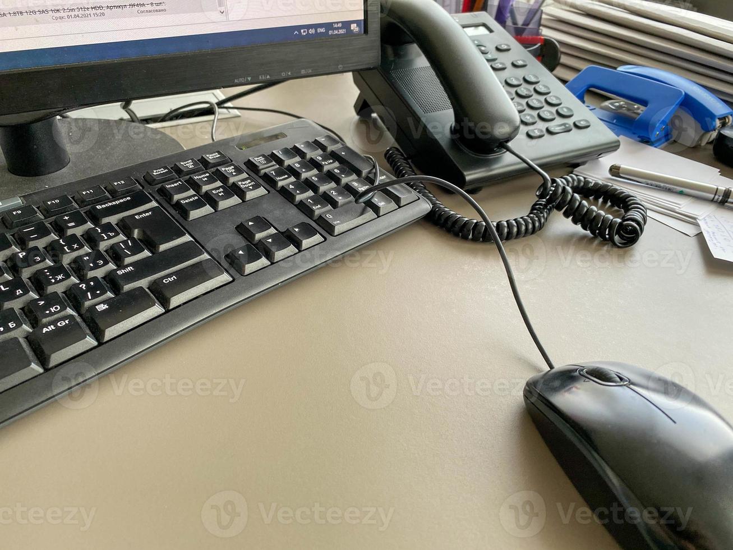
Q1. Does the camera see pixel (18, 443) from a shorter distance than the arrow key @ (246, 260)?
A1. Yes

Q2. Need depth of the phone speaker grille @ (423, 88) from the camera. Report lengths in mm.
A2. 483

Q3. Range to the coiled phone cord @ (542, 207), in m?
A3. 0.442

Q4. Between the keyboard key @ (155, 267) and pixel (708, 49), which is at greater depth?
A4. pixel (708, 49)

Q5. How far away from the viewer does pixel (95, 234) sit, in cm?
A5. 33.4

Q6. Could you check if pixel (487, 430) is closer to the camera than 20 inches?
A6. Yes

